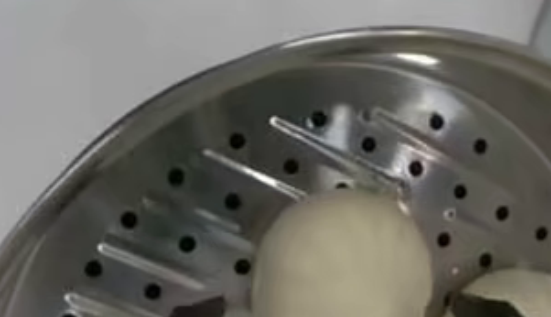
Estimate the distance from the camera to the point at (x=48, y=268). (Unit: cm) No need to be exact. Spell it out.
Twenty-three centimetres
Report the depth value at the point at (x=205, y=153). (Unit: cm) No need to be exact. Spell it out.
Twenty-four centimetres
how far away is the point at (x=48, y=268) from the point at (x=410, y=96)
(Unit: cm) No need to be exact. Spell it out.
Sixteen centimetres
how far between the point at (x=11, y=169) and the point at (x=205, y=153)
(Unit: cm) No need to be exact. Spell it out.
Eighteen centimetres
From where this photo was taken, how far away is the point at (x=11, y=169) (cm)? No need to be exact. Spell it out.
Thirty-seven centimetres
How do the point at (x=187, y=2) and the point at (x=528, y=211) compare, which is closer to the camera?
The point at (x=528, y=211)
What's the camera's distance to the point at (x=410, y=96) (cm)? No need to be exact. Spell it out.
Twenty-six centimetres
What's the distance to the point at (x=224, y=13) from the camera position (cm)? No need to be exact. Spell it out.
Thirty-nine centimetres
